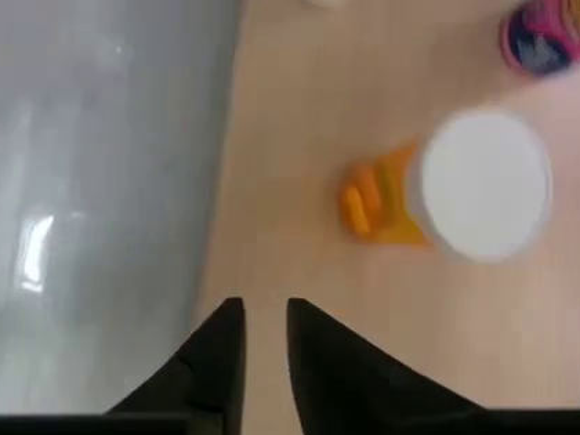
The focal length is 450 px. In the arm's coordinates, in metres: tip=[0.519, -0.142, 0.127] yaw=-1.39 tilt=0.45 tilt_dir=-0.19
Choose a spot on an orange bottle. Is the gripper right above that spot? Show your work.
Orange bottle: at (471, 187)
Spot straight below the gripper: (212, 295)
Gap right in the picture ≈ 0.064 m
Gap up in the picture ≈ 0.038 m
Picture right, in the arm's axes = (cos(yaw), sin(yaw)) = (cos(-1.39), sin(-1.39)) = (0.180, -0.984)
Picture up, in the arm's axes = (-sin(yaw), cos(yaw)) = (0.984, 0.180)
Move = gap right × picture right + gap up × picture up = 0.064 × (0.180, -0.984) + 0.038 × (0.984, 0.180) = (0.049, -0.056) m
Target = tip + move = (0.519, -0.142) + (0.049, -0.056) = (0.568, -0.198) m
Distance to move = √(0.049² + (-0.056)²) = 0.074 m
Lined up (within 0.02 m)? 0.074 ≥ 0.02, so no
